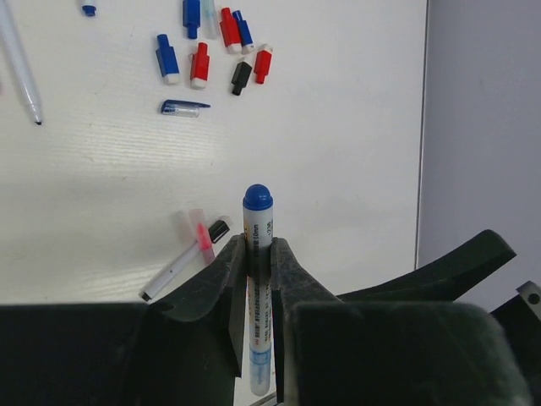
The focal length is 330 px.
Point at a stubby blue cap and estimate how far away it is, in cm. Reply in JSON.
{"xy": [258, 199], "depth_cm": 12.5}
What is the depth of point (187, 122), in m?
0.312
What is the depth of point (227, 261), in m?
0.111
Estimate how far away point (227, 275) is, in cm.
9.9
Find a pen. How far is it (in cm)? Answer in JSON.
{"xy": [15, 57], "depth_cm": 22.5}
